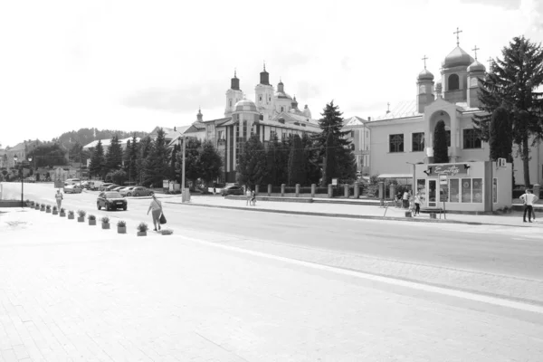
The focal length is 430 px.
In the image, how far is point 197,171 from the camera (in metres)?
65.1

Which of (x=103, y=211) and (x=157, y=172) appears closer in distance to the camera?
(x=103, y=211)

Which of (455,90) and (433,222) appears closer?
(433,222)

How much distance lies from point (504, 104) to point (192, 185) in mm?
45472

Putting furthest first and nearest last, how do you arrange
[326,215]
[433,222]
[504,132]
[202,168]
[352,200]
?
[202,168] > [352,200] > [504,132] > [326,215] > [433,222]

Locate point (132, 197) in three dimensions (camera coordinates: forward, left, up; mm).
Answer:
(57094, 18255, -2200)

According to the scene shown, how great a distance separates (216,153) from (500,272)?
5983 centimetres

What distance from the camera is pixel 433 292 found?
778 centimetres

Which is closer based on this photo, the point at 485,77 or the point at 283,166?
the point at 485,77

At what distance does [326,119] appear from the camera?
180ft

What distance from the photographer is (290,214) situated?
3070 centimetres

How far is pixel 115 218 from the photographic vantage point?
86.0 feet

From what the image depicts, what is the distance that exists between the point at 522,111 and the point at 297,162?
1010 inches

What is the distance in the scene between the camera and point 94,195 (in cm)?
6519

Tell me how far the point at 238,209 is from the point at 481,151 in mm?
28364

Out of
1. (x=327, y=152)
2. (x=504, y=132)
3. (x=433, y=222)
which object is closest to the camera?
(x=433, y=222)

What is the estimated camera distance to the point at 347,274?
933cm

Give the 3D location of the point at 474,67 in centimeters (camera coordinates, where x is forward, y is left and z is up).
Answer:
(5050, -2362, 1320)

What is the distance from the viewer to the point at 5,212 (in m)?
31.1

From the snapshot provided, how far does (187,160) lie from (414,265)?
57.1 m

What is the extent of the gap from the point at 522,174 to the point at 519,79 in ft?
41.1

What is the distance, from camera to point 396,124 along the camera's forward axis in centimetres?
5272

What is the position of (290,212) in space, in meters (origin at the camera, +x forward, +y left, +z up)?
(31.11, -1.39, -2.24)
